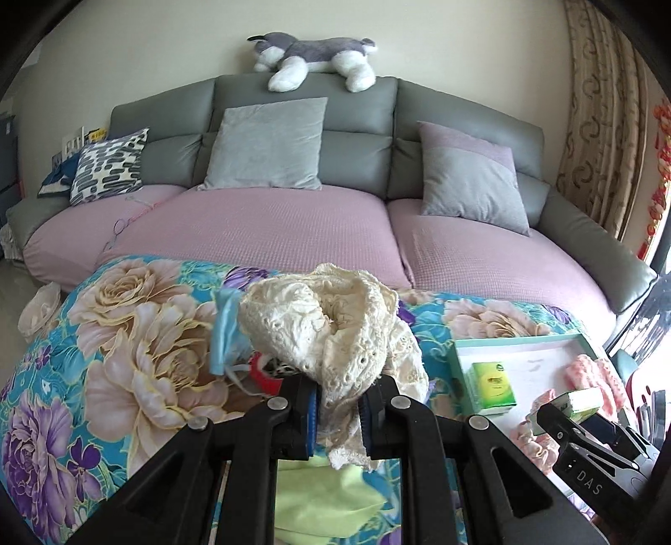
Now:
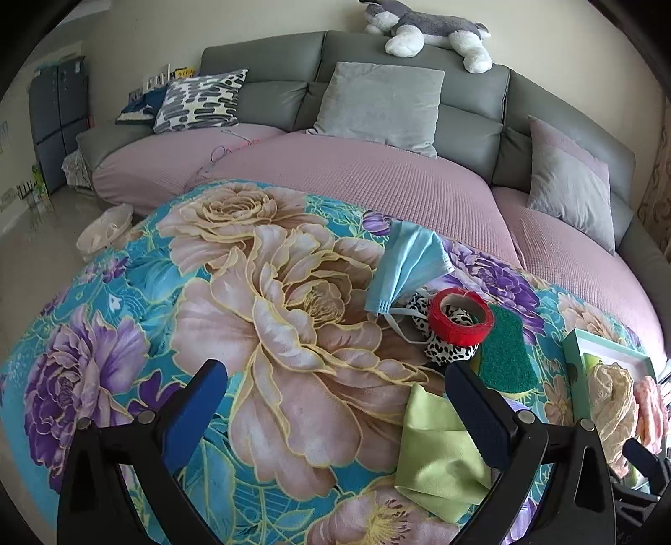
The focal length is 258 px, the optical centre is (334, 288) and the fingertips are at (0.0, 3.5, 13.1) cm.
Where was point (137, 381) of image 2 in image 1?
[68, 446]
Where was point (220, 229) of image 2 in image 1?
[111, 312]
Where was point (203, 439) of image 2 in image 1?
[113, 484]
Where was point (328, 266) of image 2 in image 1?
[189, 334]
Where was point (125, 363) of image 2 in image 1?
[60, 433]
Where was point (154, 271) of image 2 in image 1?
[67, 357]
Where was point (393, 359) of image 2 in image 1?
[237, 411]
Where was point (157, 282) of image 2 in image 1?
[70, 366]
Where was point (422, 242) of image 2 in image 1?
[233, 311]
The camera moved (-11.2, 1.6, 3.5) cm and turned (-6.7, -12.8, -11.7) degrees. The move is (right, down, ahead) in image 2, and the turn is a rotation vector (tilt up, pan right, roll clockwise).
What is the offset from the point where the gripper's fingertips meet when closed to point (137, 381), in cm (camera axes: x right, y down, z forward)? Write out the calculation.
Same point in image 1: (68, 446)
Lens distortion: too large to triangulate
Estimated depth ≈ 16.4 cm
Right of the camera ≈ -17.0 cm
Down from the camera ≈ 8.0 cm
From the fingertips = (right, down, depth) - fingertips = (-17.0, 8.0, 16.4) - (0.0, 3.5, 13.1) = (-17.0, 4.5, 3.3) cm
Between the fingers? no
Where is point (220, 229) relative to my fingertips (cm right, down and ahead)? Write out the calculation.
Same point in image 1: (111, 312)
Lens distortion: too large to triangulate
Estimated depth ≈ 30.6 cm
Right of the camera ≈ -14.8 cm
Down from the camera ≈ -7.7 cm
From the fingertips = (right, down, depth) - fingertips = (-14.8, -7.7, 30.6) - (0.0, 3.5, 13.1) = (-14.8, -11.2, 17.5) cm
Between the fingers? no
